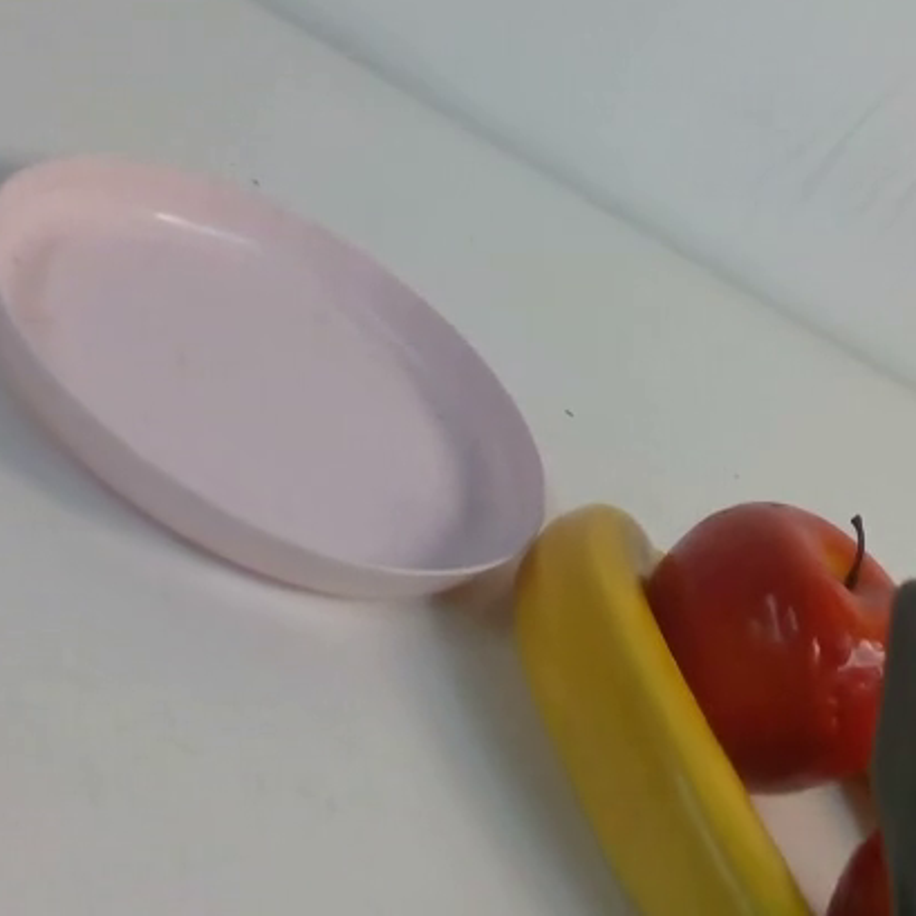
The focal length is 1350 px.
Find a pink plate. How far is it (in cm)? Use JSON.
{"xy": [256, 368], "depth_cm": 42.2}
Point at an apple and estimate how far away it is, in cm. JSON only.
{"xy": [771, 637], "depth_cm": 34.9}
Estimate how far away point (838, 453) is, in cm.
65.9
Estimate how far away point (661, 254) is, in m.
0.764
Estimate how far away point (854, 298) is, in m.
0.823
